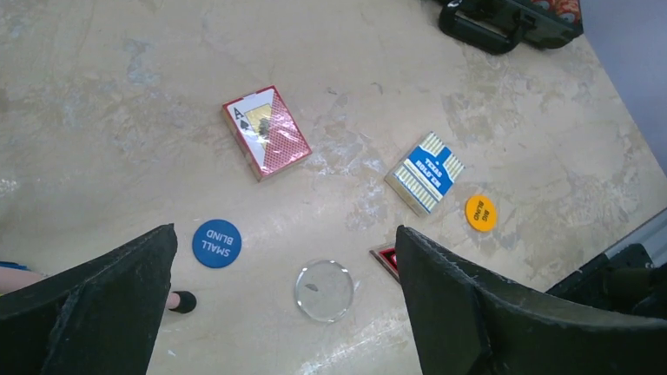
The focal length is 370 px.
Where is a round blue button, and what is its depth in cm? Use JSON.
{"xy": [216, 241], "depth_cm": 37.6}
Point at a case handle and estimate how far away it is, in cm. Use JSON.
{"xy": [498, 44], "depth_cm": 56.6}
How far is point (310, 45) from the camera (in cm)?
48.1
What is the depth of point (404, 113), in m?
0.50
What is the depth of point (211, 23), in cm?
44.5
